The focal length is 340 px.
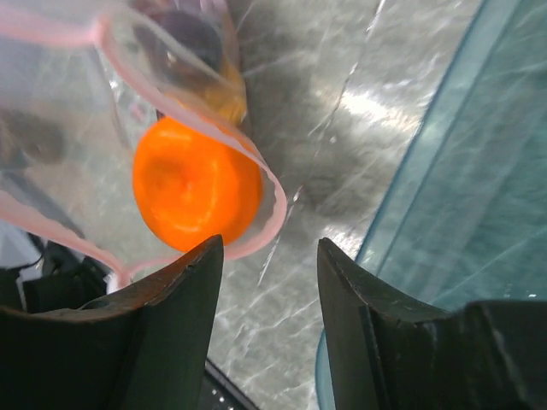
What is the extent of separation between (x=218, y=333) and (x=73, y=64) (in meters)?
0.422

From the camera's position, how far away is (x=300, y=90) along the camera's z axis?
28.4 cm

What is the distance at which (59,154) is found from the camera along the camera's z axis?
496mm

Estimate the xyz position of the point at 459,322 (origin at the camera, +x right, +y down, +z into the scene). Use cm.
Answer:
(1.9, 1.3, 3.6)

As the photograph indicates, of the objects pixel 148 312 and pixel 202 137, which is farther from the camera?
pixel 202 137

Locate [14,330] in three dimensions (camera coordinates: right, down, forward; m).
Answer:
(-0.031, 0.015, 0.039)

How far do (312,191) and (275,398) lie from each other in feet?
0.636

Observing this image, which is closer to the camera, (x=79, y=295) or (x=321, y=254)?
(x=321, y=254)

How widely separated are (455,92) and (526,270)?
12.0 cm

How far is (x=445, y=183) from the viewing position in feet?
0.749

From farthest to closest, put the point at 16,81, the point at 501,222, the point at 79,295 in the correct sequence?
the point at 16,81, the point at 79,295, the point at 501,222

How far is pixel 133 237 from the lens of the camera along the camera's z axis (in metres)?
0.409

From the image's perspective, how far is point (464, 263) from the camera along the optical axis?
22.4 centimetres

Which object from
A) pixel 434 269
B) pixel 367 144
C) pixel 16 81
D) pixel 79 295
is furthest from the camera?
pixel 16 81

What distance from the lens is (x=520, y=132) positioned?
0.674 feet

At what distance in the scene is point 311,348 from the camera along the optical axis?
28.6 centimetres

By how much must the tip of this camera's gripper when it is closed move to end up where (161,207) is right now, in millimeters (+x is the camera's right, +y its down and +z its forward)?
(-61, -16, 39)

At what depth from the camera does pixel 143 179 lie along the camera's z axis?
193mm

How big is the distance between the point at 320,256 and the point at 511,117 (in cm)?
16.6

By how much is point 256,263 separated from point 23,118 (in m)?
0.505

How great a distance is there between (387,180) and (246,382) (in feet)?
0.768

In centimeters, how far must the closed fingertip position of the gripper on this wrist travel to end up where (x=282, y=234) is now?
14.9

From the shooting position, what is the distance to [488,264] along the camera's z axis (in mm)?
216

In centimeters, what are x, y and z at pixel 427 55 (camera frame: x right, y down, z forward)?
(10.3, -10.3, 23.2)

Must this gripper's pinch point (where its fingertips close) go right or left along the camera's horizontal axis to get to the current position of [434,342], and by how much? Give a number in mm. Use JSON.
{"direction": "right", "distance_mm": 24}

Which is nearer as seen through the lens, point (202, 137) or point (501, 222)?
point (202, 137)

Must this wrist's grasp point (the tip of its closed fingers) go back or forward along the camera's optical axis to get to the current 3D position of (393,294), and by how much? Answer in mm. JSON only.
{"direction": "back", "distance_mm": 65}
